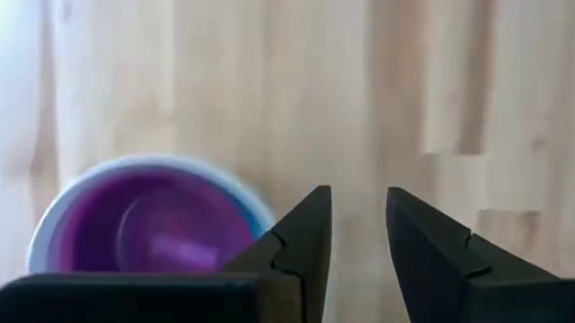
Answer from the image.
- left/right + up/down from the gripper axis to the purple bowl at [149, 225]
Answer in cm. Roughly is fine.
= left by 14, down by 8
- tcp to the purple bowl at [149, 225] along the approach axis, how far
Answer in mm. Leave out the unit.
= 120
